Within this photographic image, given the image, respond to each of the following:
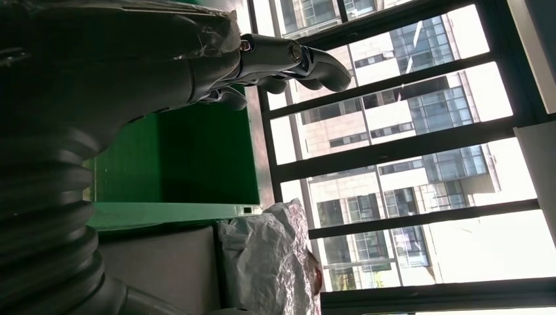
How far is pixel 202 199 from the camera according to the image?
14.95 inches
